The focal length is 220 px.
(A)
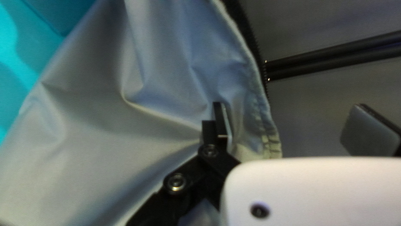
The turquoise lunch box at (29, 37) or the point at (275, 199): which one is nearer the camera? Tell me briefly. I'd say the point at (275, 199).
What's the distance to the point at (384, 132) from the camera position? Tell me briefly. Depth: 11.8 centimeters.
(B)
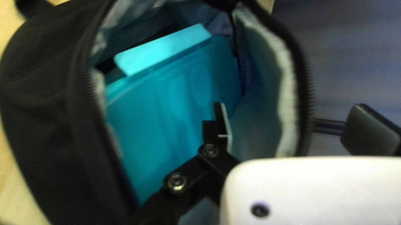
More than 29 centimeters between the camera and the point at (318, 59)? yep
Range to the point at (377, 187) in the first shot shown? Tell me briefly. About 6.9 centimeters.
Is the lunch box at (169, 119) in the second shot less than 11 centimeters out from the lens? nope
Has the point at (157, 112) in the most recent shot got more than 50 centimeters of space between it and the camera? nope
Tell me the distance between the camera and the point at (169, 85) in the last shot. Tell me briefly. About 22.7 centimeters.
